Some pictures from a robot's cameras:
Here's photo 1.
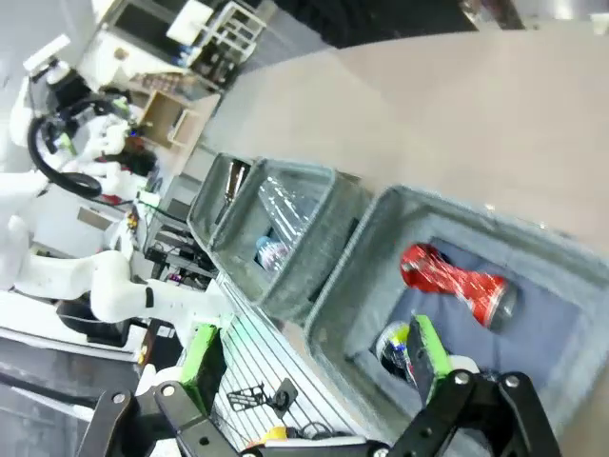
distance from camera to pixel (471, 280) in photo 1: 30 cm
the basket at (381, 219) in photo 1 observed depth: 39 cm
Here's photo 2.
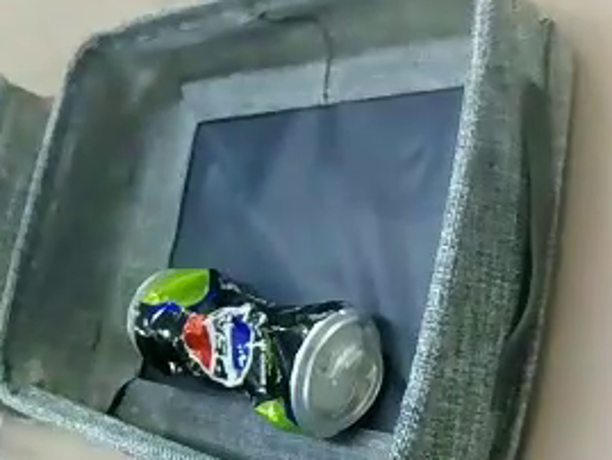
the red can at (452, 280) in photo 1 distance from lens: 32 cm
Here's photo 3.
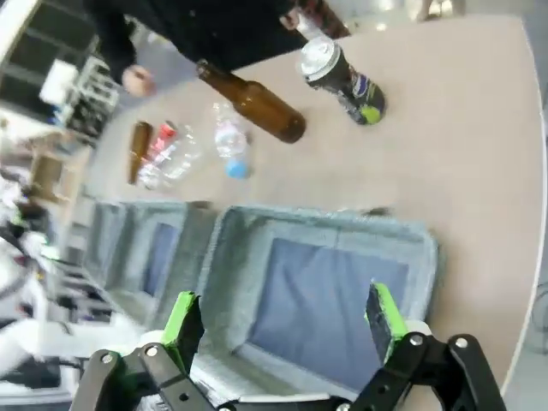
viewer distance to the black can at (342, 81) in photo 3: 33 cm
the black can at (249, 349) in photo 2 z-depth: 36 cm
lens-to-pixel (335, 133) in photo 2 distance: 42 cm
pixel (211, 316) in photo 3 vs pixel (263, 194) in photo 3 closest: pixel (211, 316) in photo 3
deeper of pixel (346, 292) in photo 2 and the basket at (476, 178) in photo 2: pixel (346, 292) in photo 2
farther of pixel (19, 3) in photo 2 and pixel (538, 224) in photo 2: pixel (19, 3) in photo 2
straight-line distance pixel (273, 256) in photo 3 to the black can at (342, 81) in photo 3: 25 cm
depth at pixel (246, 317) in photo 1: 92 cm
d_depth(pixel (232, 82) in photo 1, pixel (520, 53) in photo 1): 499 cm
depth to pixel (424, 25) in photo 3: 37 cm
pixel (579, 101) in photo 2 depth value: 34 cm
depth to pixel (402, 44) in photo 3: 39 cm
